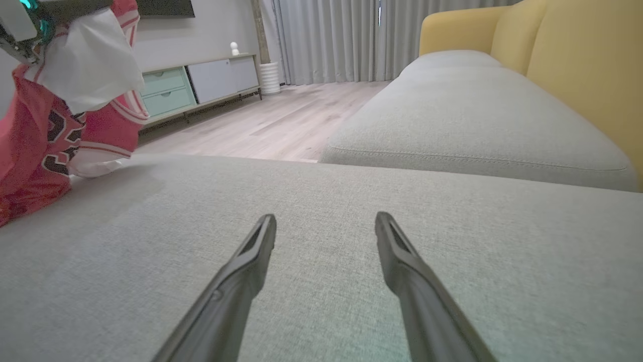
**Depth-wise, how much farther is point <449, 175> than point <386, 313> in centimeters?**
Around 15.7 cm

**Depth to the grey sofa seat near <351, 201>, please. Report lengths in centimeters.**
Around 24.4 cm

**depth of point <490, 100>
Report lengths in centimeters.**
Around 57.4 cm

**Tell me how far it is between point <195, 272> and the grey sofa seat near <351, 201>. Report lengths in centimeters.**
Around 14.7 cm

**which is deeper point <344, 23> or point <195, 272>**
Point <344, 23>

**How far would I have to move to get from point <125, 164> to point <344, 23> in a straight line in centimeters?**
Around 356.0 cm

